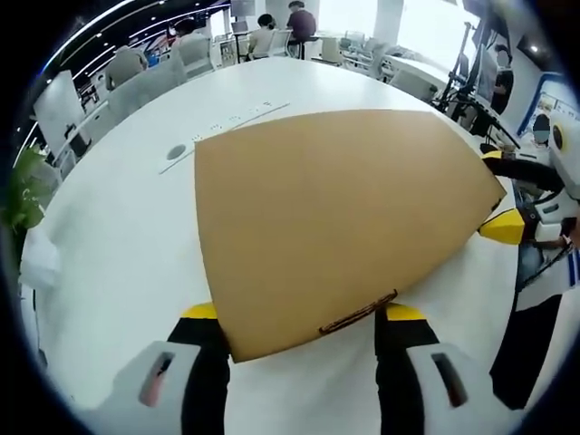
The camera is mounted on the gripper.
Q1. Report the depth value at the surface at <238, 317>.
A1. about 0.078 m

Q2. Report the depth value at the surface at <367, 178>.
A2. about 0.121 m

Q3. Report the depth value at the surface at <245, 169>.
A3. about 0.122 m

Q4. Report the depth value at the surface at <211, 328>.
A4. about 0.075 m

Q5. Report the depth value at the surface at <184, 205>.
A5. about 0.220 m

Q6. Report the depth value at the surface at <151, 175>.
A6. about 0.253 m

